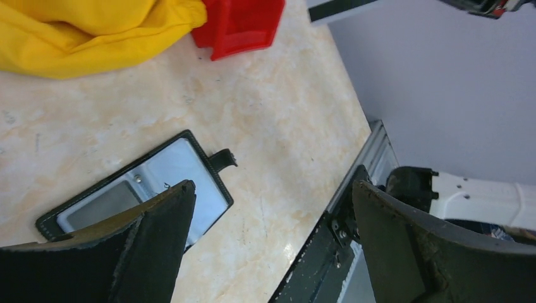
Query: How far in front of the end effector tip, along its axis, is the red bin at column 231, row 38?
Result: The red bin at column 231, row 38: 23.1 centimetres.
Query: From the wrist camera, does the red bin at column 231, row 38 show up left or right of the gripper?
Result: Left.
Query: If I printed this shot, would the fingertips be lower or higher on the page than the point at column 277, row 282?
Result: The fingertips are higher in the shot.
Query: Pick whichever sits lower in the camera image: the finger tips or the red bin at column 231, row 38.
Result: In the camera image, the finger tips appear lower than the red bin at column 231, row 38.
